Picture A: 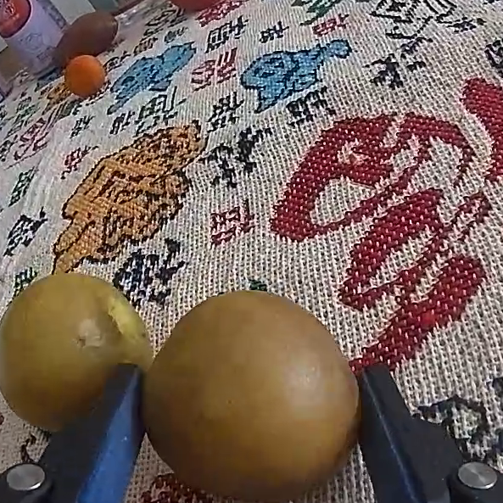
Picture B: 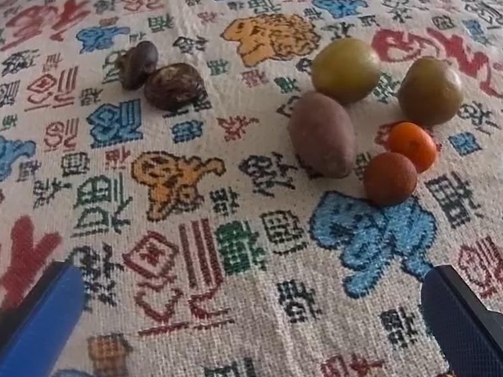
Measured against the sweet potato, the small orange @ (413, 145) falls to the right in the image.
